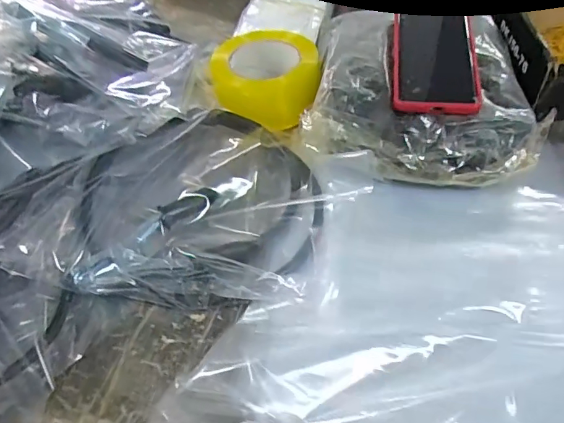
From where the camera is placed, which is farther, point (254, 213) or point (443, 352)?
point (254, 213)

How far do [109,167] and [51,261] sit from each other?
10.7 centimetres

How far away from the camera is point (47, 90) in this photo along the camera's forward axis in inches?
17.28

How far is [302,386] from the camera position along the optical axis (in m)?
0.31

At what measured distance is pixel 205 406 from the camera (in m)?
0.30

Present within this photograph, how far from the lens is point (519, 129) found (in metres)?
0.42

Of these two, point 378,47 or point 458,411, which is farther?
point 378,47

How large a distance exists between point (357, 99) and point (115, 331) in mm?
293

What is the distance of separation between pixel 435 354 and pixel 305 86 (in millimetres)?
312

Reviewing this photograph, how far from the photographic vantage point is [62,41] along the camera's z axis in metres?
0.46

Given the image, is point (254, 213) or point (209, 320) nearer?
point (209, 320)

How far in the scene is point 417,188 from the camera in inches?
18.08

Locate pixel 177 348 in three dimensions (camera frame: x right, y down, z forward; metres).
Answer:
(-0.081, 0.106, 0.371)

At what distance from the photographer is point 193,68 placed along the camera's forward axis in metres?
0.50

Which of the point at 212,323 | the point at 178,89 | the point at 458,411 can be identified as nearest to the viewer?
the point at 458,411

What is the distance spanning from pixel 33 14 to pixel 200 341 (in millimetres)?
345

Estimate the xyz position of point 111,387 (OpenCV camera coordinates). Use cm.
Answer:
(-12.6, 13.0, 35.5)

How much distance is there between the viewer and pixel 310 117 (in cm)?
44.7

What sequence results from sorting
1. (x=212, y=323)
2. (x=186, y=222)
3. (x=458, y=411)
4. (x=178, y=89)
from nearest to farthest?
1. (x=458, y=411)
2. (x=212, y=323)
3. (x=186, y=222)
4. (x=178, y=89)

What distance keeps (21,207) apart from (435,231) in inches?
13.80

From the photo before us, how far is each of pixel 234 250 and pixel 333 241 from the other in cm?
8.8

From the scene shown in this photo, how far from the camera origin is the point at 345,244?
0.42m

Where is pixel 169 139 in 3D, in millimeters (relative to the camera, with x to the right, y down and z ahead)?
(-111, -71, 473)
